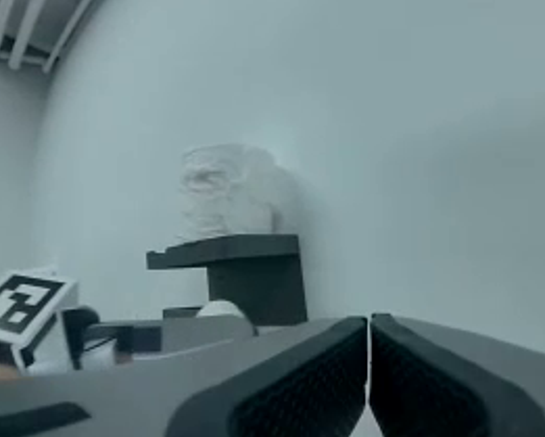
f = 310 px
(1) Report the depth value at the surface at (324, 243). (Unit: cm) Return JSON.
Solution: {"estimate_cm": 32.7}
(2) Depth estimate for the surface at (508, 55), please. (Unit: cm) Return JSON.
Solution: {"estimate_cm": 19.3}
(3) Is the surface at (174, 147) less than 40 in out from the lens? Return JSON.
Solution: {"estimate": true}
